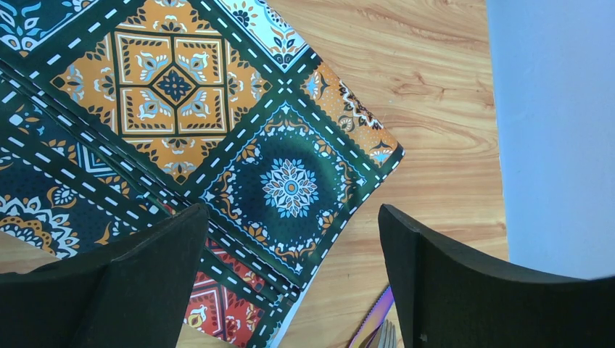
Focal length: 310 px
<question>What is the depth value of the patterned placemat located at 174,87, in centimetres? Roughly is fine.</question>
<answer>23cm</answer>
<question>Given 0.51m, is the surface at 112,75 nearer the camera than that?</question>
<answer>yep</answer>
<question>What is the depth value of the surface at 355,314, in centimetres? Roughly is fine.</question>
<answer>30cm</answer>
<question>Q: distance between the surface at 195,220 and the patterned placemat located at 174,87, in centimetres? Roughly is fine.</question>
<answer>13cm</answer>
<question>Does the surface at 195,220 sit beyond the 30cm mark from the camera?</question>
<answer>nope</answer>
